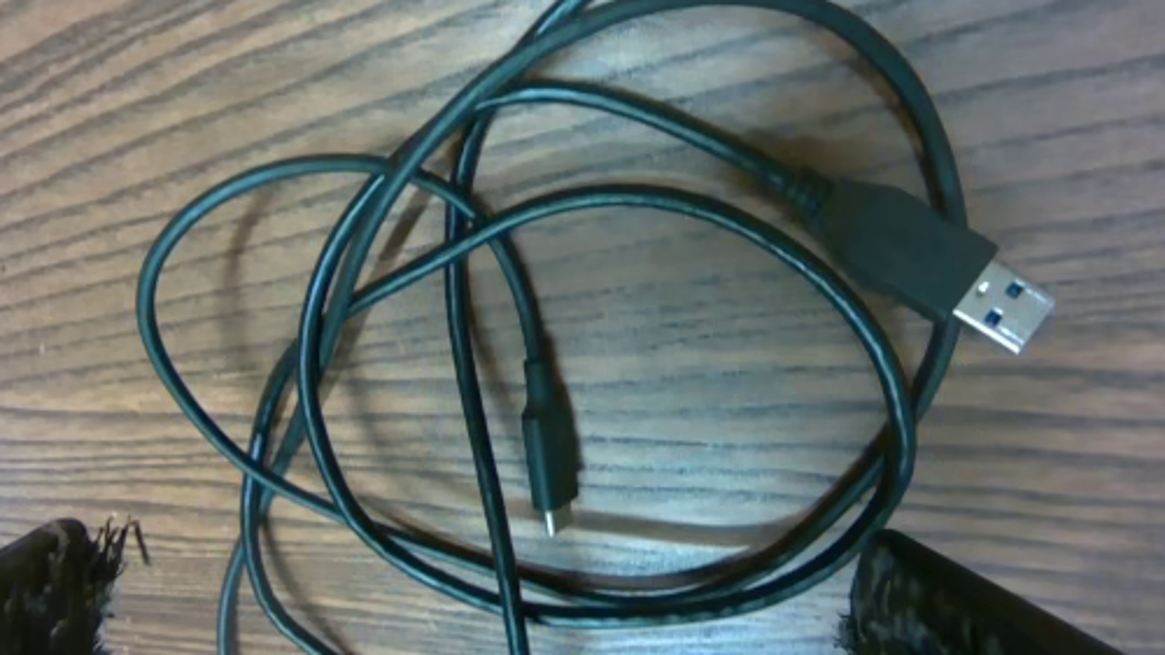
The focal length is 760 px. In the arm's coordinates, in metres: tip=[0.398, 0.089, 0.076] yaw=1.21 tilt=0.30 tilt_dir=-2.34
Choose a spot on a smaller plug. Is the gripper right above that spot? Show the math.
Smaller plug: pixel (551, 439)
Spot straight below the gripper: (591, 335)
Error right in the image ≈ -0.007 m
Error up in the image ≈ -0.024 m
Image right, in the arm's axes = (cos(yaw), sin(yaw)) = (cos(1.21), sin(1.21)) = (0.353, 0.936)
Image up, in the arm's axes = (-sin(yaw), cos(yaw)) = (-0.936, 0.353)
Move = error right · image right + error up · image up = -0.007 · (0.353, 0.936) + (-0.024) · (-0.936, 0.353) = (0.020, -0.015) m
Target = tip + move = (0.398, 0.089) + (0.020, -0.015) = (0.418, 0.074) m
Length of the move = √(0.020² + (-0.015)²) = 0.025 m
Lined up (within 0.02 m)? 0.025 ≥ 0.02, so no
